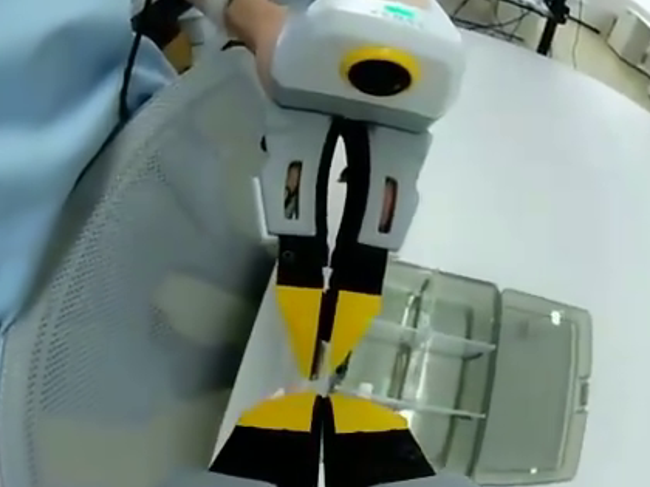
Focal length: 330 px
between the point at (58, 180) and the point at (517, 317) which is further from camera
the point at (517, 317)
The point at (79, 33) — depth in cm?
roughly 12.7 centimetres
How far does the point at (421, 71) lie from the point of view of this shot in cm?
roughly 9.6 centimetres
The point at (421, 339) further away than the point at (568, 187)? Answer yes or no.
no
